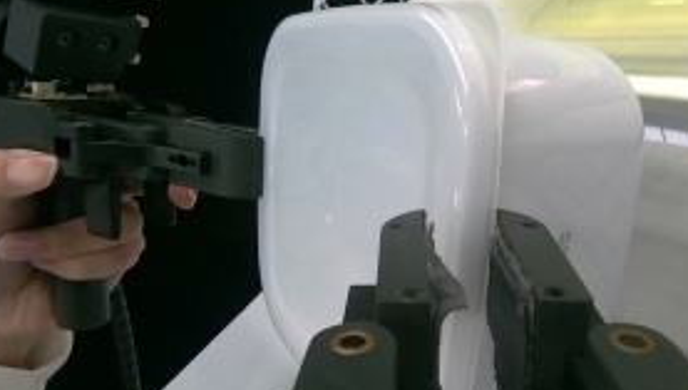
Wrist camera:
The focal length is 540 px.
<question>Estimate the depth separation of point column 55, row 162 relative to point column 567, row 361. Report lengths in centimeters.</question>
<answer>14.8</answer>
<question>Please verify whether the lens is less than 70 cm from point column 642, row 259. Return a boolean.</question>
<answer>true</answer>
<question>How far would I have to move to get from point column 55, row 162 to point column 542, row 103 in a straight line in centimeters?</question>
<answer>17.9</answer>
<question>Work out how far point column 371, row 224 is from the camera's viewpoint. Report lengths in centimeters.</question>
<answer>16.1</answer>
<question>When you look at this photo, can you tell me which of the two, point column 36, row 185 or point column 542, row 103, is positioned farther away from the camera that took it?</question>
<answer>point column 36, row 185</answer>
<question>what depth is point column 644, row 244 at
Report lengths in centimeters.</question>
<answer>34.8</answer>
